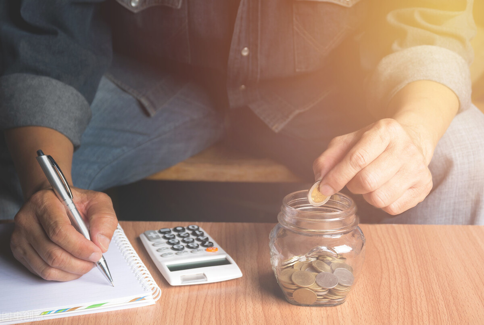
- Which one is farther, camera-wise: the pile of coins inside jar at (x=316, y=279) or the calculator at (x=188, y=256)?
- the calculator
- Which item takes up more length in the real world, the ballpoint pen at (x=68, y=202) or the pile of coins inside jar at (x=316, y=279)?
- the ballpoint pen
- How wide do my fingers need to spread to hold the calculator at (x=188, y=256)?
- 5.8 cm
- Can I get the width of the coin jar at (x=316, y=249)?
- 7.9 cm
